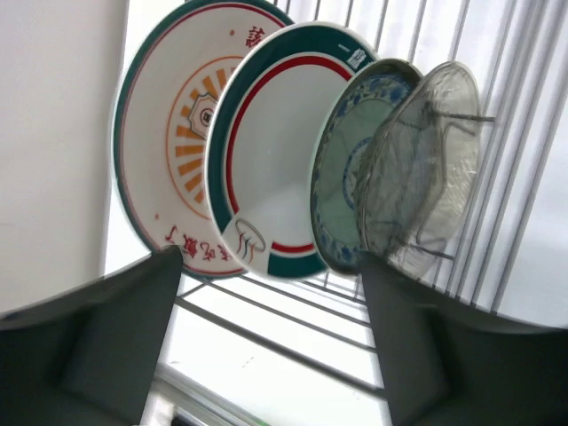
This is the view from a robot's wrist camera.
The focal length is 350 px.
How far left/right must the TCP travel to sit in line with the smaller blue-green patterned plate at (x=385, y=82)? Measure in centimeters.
right by 7.3 cm
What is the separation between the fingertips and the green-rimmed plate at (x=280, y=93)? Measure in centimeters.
12.2 cm
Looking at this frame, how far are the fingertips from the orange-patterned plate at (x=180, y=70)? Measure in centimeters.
13.7 cm
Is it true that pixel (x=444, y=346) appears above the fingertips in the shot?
no
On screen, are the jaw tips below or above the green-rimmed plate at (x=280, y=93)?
below
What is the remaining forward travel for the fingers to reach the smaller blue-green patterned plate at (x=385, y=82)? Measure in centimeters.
13.4 cm
